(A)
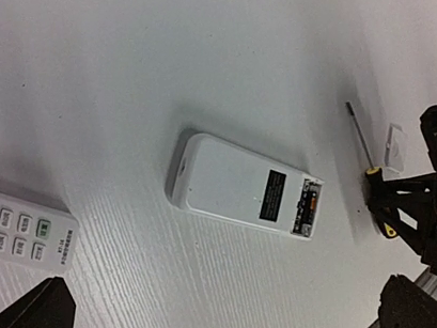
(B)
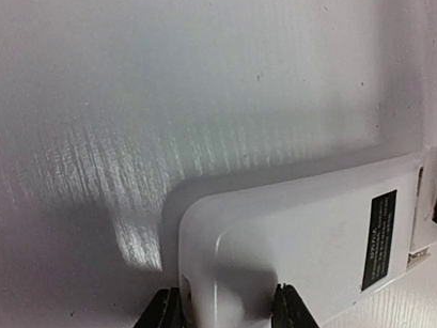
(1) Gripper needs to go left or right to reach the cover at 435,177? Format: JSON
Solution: {"result": "right"}
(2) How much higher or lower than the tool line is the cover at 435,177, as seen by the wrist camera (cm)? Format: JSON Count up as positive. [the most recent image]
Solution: {"up_cm": 0.4}
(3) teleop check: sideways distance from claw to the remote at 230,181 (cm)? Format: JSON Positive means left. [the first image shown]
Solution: {"left_cm": -0.3}
